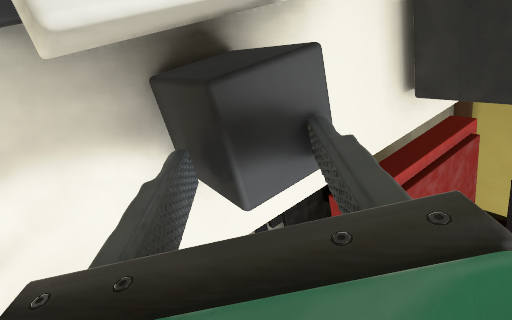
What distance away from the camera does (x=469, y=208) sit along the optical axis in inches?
2.60

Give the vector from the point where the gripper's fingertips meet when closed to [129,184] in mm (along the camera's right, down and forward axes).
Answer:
(-91, 23, 44)

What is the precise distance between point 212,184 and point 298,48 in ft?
0.31

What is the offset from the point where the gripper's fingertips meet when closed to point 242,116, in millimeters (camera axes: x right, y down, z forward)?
(-4, -17, -32)

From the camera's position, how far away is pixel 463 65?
322 mm

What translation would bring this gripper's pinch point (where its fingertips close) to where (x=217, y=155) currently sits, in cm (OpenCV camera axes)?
(-1.8, 0.2, -1.9)

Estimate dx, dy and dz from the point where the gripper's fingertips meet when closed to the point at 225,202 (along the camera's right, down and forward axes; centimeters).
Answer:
(-2.5, 4.3, 9.5)

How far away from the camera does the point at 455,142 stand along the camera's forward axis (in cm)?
101.4

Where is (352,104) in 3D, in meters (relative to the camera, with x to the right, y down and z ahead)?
(0.107, -0.062, 0.345)

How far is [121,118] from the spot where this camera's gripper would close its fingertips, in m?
0.10

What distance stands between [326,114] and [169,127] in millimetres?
111

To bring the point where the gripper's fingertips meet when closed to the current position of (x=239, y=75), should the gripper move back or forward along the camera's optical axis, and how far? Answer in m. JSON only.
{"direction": "back", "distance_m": 0.038}

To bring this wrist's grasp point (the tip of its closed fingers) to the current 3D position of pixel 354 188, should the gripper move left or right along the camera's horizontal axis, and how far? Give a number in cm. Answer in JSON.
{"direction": "right", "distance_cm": 3.6}

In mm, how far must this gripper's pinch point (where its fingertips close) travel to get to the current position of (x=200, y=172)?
43

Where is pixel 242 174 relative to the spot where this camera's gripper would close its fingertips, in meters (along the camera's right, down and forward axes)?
(-0.004, 0.012, -0.024)

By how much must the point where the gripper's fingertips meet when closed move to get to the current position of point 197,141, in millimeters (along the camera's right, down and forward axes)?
(-32, -6, -1)

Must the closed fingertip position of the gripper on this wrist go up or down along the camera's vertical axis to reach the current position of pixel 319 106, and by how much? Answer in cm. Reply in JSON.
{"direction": "up", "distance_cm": 2.6}

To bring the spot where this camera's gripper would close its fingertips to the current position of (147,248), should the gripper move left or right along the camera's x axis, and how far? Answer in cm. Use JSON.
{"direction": "left", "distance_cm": 3.5}

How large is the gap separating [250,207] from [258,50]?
0.10m

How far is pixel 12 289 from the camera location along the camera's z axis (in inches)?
8.01
